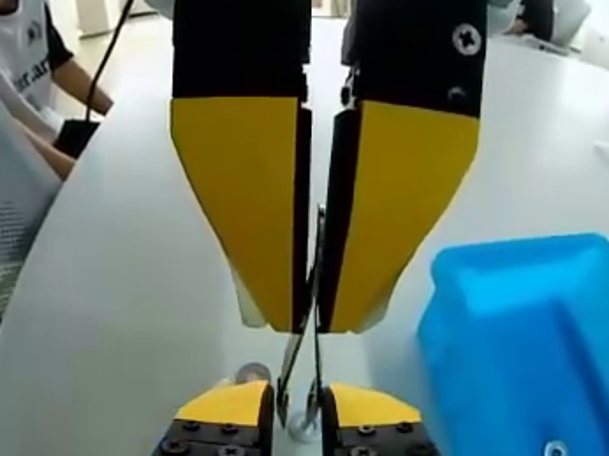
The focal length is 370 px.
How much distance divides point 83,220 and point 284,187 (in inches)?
8.82

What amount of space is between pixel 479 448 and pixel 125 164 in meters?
0.299

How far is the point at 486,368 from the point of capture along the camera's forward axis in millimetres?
113

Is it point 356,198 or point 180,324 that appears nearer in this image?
point 356,198

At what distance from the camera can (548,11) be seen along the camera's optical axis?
1550 millimetres

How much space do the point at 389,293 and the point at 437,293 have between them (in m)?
0.092

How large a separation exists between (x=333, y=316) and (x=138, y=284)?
157 mm

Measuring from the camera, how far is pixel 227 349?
0.558 ft

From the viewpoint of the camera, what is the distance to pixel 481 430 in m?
0.112

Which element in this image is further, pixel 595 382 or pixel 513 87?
pixel 513 87

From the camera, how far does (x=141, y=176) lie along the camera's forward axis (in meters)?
0.264

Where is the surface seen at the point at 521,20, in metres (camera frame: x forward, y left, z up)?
(1.641, -1.266, 1.193)

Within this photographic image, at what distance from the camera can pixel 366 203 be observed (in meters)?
0.061

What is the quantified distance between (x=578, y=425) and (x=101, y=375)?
24.2 cm

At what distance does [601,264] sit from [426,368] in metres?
0.117

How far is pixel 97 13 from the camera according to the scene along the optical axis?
300.9 cm

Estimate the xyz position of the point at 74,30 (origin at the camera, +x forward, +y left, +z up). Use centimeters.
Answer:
(283.4, 231.1, 196.7)

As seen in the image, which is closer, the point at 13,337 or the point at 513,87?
the point at 13,337

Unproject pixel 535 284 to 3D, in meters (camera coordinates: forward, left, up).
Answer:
(0.173, -0.125, -0.031)

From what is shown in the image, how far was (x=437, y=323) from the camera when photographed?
15.3cm

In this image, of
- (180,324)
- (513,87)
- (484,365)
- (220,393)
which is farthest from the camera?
(513,87)

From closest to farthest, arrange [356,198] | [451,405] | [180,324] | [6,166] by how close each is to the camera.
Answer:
1. [356,198]
2. [451,405]
3. [180,324]
4. [6,166]

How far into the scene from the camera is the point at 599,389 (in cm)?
14.4
